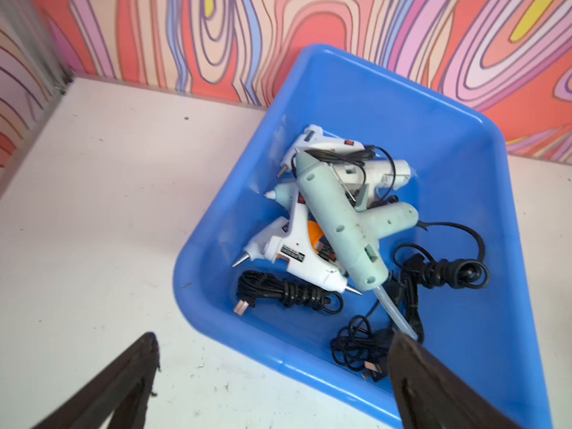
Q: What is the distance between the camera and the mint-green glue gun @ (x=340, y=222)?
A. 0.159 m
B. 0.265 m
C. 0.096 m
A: B
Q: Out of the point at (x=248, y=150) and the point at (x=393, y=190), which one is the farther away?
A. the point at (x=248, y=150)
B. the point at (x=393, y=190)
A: B
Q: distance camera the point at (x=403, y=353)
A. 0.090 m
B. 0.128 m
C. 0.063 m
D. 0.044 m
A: A
